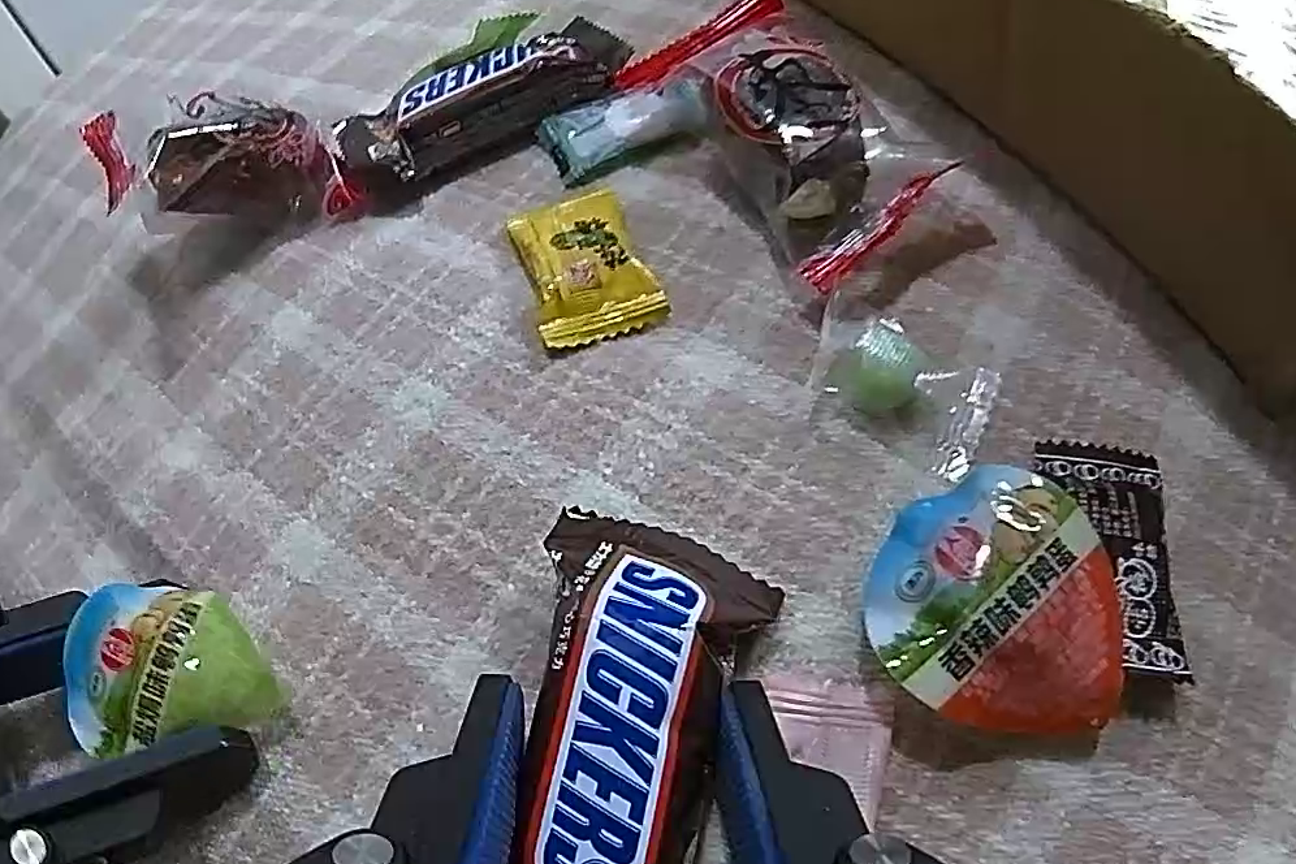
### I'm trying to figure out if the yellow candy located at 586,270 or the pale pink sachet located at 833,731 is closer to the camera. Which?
pale pink sachet

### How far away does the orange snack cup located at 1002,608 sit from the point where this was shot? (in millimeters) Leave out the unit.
111

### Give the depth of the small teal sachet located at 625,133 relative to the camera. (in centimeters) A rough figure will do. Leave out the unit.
19

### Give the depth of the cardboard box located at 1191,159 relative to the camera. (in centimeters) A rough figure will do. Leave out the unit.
12

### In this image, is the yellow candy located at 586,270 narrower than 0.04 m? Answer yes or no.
Yes.

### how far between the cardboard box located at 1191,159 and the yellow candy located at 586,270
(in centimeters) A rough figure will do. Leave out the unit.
13

